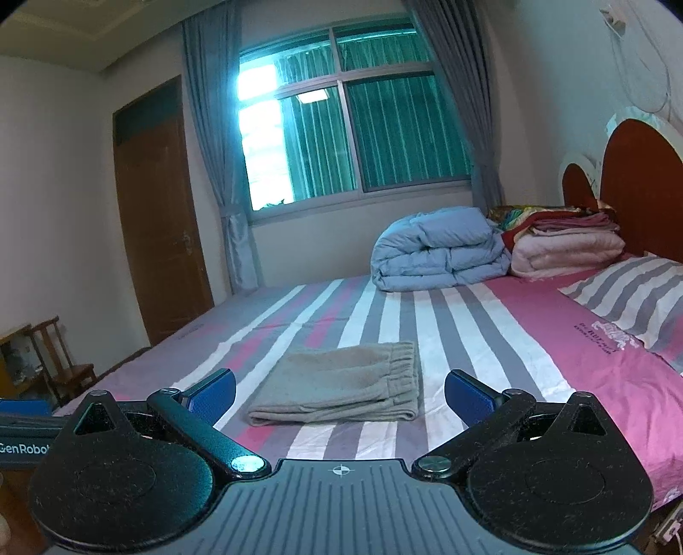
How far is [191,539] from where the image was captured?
0.035 m

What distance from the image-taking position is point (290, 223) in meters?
2.186

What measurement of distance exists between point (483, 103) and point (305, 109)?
50.84 inches

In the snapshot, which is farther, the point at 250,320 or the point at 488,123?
the point at 488,123

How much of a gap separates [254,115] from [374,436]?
8.169ft

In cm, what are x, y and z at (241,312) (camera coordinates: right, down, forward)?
(-46.1, 6.8, 136.7)

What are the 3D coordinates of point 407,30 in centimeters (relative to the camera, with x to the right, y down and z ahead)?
(48.1, -205.0, 175.6)

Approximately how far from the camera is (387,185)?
82.36 inches

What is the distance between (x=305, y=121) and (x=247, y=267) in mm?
1171

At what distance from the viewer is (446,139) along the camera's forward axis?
196.1 cm

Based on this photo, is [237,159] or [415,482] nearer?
[415,482]

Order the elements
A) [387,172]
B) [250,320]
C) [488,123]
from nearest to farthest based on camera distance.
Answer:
[250,320]
[488,123]
[387,172]

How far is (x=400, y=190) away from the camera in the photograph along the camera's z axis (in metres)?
2.046

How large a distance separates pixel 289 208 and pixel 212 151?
749mm

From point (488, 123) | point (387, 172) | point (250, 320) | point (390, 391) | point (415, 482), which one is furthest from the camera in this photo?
point (387, 172)

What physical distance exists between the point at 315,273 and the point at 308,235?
10.41 inches

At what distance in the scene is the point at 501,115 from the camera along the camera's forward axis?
171.3 centimetres

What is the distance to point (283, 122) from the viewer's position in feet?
6.973

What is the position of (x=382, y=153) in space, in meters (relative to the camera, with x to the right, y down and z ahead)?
(0.264, -1.015, 2.070)

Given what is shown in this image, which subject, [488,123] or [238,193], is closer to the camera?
[488,123]

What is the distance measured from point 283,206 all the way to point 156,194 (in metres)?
1.157

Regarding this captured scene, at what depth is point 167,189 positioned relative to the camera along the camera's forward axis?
2.204m

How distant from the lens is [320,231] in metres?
2.163
